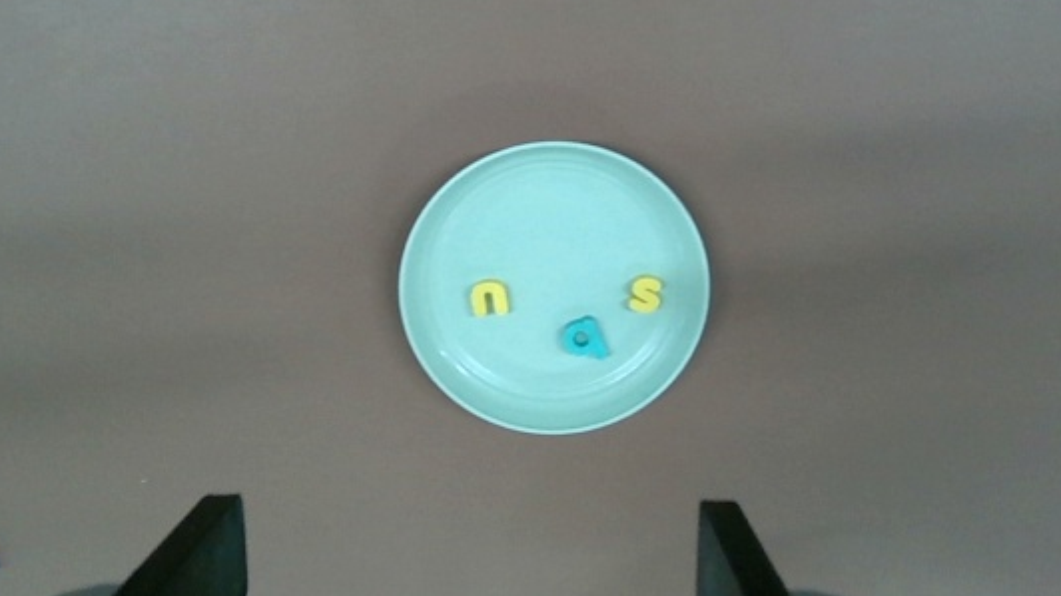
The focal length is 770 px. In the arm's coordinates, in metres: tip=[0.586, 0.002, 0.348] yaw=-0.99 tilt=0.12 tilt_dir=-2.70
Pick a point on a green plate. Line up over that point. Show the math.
Green plate: pixel (547, 212)
Going straight down, the gripper lands at: (515, 203)
Error right in the picture: about 0.020 m
Error up in the picture: about -0.006 m
Picture right, in the arm's axes = (cos(yaw), sin(yaw)) = (cos(-0.99), sin(-0.99)) = (0.549, -0.836)
Picture up, in the arm's axes = (-sin(yaw), cos(yaw)) = (0.836, 0.549)
Move = error right * picture right + error up * picture up = 0.020 * (0.549, -0.836) + (-0.006) * (0.836, 0.549) = (0.006, -0.020) m
Goal = tip + move = (0.586, 0.002) + (0.006, -0.020) = (0.592, -0.018) m
Distance to move = sqrt(0.006^2 + (-0.020)^2) = 0.021 m
Lined up already (within 0.02 m)? 0.021 >= 0.02, so no
